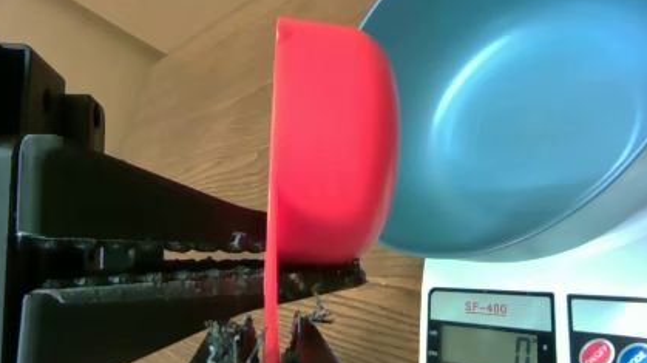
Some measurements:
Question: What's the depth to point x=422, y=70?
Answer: 11.6 inches

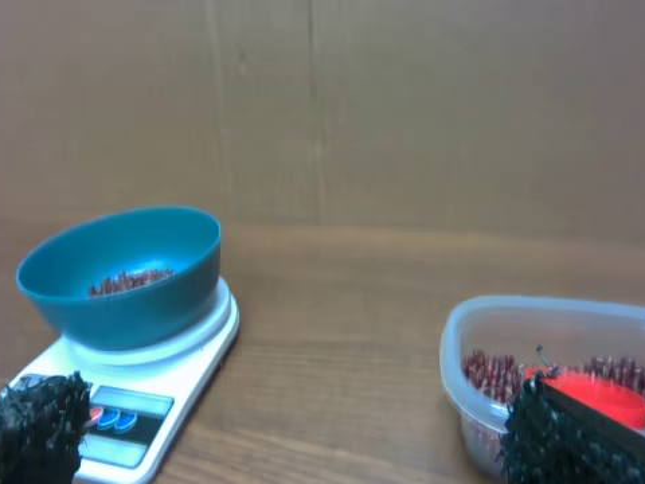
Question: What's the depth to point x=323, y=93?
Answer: 22.4 inches

